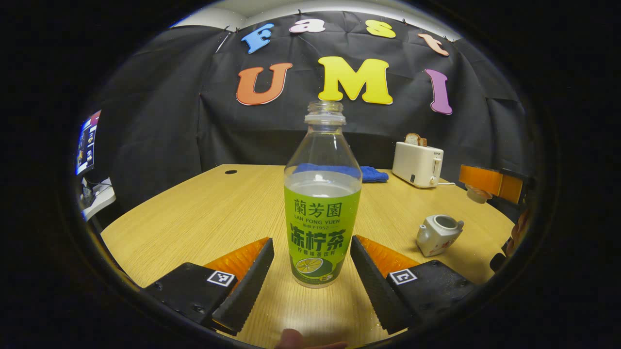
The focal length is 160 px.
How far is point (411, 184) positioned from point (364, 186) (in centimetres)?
16.0

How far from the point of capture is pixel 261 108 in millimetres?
505

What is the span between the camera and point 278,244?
178 mm

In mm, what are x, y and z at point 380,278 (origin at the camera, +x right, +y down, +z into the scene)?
(45, 75, 69)

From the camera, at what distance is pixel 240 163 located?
22.95 inches

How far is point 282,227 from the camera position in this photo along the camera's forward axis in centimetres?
21.4

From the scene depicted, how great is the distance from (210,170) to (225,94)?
14.81 inches

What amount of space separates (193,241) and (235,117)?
536 millimetres

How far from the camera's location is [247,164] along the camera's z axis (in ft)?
1.896

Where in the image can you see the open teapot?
(438, 235)

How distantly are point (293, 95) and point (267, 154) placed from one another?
269 millimetres

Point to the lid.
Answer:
(478, 194)

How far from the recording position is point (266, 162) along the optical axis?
566mm

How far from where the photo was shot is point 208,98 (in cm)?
49.9

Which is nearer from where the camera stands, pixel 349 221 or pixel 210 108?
pixel 349 221

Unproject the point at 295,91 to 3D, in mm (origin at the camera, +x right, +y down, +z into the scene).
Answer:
(-55, -352, 483)

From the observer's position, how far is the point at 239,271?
7.9 centimetres

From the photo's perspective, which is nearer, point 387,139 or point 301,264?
point 301,264

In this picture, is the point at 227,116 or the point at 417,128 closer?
the point at 417,128
